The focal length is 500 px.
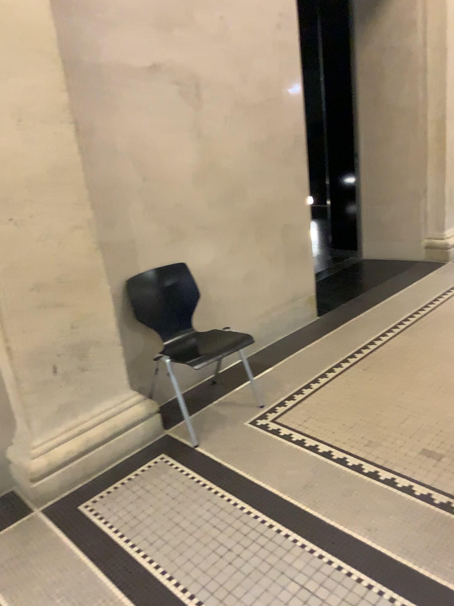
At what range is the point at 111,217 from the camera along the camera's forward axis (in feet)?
8.51

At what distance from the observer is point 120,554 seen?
6.36 feet

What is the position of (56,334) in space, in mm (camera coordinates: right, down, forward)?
(-787, 150, 2307)

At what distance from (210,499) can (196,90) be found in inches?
85.8

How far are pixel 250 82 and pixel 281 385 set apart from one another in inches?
74.6

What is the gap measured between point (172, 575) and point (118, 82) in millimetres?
2222

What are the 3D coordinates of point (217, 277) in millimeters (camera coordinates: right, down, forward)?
(-67, -156, 3229)

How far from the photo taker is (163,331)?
9.35ft

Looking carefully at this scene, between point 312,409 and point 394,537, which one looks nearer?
point 394,537

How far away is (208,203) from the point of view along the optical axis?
10.1 feet

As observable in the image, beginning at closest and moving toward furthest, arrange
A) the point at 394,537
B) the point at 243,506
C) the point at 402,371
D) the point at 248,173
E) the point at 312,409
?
the point at 394,537 < the point at 243,506 < the point at 312,409 < the point at 402,371 < the point at 248,173

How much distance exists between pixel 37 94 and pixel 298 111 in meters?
1.97

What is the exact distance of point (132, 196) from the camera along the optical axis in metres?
2.68

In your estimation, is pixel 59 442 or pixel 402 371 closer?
pixel 59 442

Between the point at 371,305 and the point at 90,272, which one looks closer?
the point at 90,272

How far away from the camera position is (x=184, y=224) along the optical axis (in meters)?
2.97

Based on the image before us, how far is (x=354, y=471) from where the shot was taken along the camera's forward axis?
2.23m

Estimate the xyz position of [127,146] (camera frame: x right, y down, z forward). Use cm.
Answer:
(-52, -80, 261)

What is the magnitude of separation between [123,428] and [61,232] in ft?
3.36

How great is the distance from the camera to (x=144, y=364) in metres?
2.83

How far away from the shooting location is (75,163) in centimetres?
223

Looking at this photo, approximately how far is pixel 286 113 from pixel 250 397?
1.92m

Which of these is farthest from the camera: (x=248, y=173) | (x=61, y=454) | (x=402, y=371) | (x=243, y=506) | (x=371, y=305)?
(x=371, y=305)
